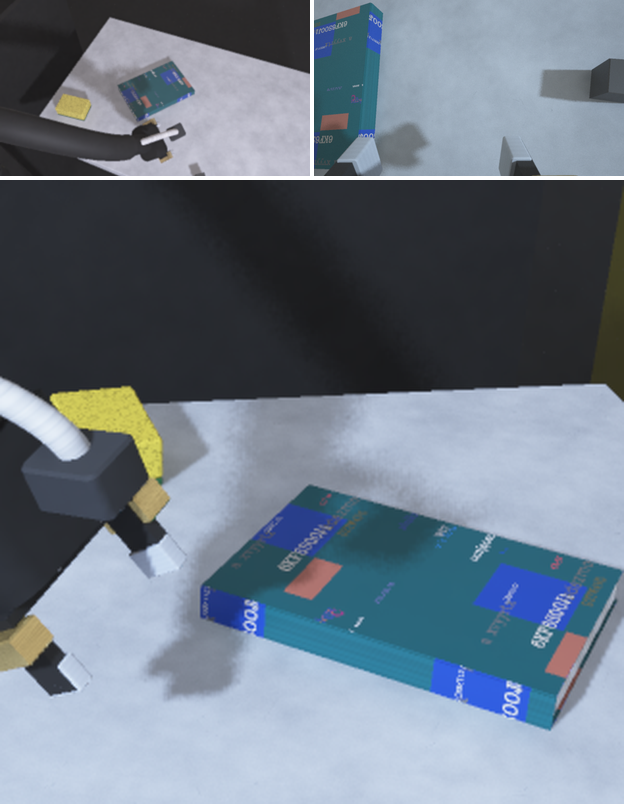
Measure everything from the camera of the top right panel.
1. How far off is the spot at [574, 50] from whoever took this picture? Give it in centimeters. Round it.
16 centimeters
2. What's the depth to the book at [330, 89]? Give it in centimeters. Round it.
19 centimeters
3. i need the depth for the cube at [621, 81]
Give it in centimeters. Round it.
12 centimeters
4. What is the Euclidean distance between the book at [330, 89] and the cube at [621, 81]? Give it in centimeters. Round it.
30 centimeters
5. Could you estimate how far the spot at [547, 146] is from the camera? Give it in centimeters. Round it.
14 centimeters
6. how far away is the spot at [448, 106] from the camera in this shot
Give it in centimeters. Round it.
17 centimeters
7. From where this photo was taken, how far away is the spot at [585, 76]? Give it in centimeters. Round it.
15 centimeters
